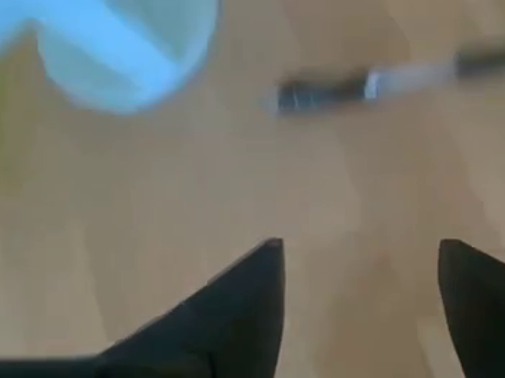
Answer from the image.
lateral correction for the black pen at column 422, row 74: Right
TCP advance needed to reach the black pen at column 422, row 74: 128 millimeters
